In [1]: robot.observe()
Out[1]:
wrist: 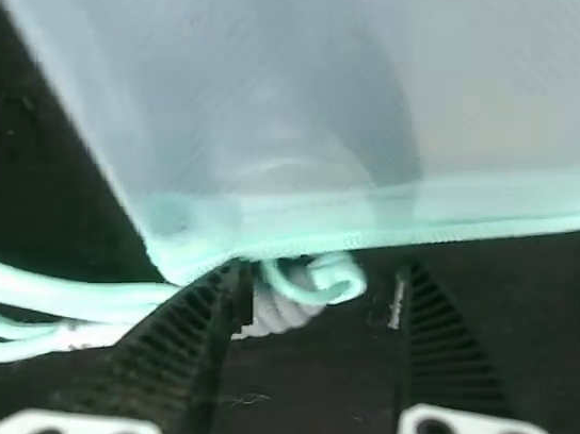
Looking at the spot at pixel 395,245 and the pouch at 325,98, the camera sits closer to the pouch at 325,98.
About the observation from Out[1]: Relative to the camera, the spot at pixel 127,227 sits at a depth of 132 millimeters.
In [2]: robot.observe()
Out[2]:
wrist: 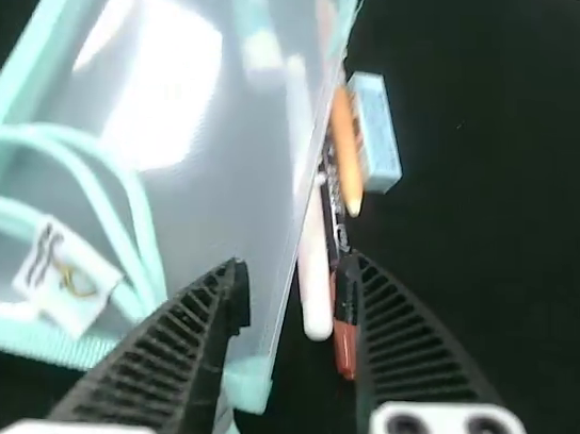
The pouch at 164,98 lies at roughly 218 millimeters from the camera.
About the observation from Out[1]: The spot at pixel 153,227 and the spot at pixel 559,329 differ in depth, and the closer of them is the spot at pixel 153,227.
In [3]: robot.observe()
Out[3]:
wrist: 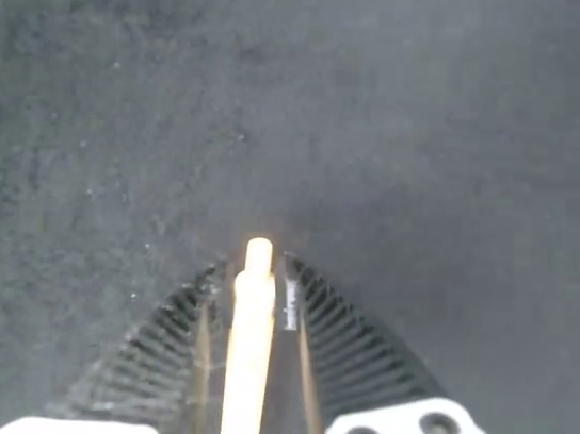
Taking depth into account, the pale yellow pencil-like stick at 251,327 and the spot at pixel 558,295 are 102 millimeters apart.
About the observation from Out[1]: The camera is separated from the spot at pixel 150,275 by 144 millimeters.
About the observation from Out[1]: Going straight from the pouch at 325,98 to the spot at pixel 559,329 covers 116 millimeters.
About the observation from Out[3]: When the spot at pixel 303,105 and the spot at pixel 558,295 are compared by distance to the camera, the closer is the spot at pixel 303,105.
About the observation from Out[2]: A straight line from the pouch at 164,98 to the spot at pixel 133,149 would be 31 millimeters long.
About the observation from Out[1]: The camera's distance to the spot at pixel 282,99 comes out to 107 millimeters.
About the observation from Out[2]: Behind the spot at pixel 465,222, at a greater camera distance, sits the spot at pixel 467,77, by 49 millimeters.
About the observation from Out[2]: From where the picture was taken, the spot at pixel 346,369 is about 184 millimeters away.
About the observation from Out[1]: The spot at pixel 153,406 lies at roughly 85 millimeters from the camera.
